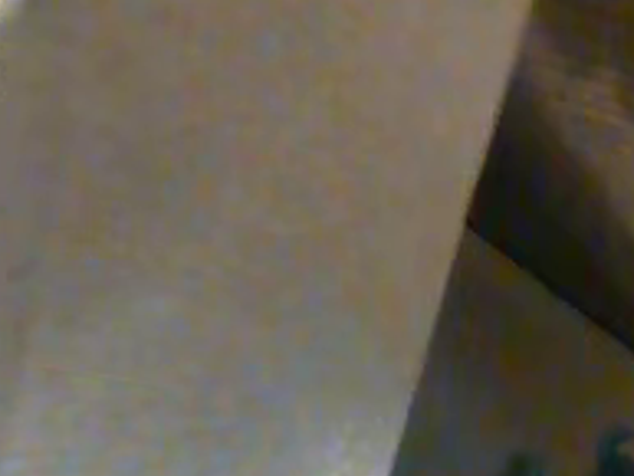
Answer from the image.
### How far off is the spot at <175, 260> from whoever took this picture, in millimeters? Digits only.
74

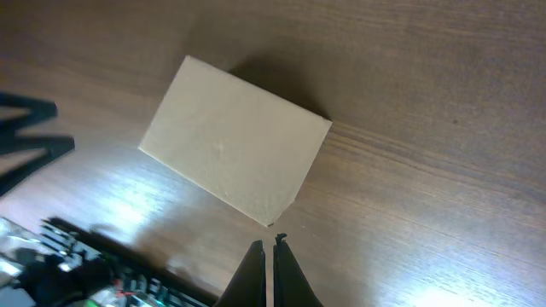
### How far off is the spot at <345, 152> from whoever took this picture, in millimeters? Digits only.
399

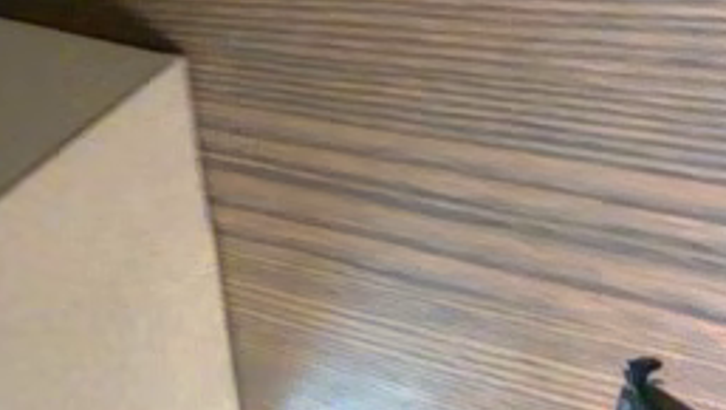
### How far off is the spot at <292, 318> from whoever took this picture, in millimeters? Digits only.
223

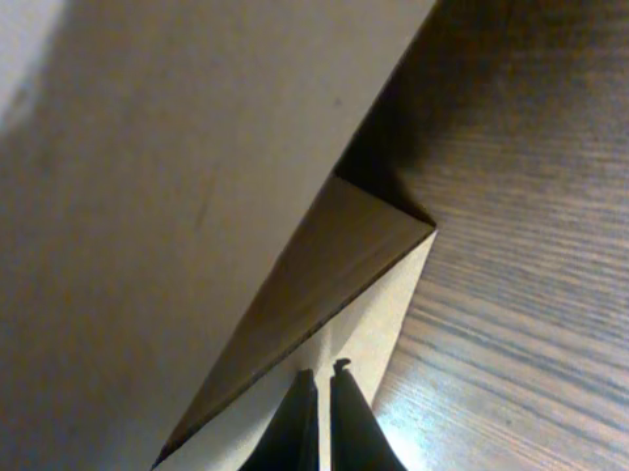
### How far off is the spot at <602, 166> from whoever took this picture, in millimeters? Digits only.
89

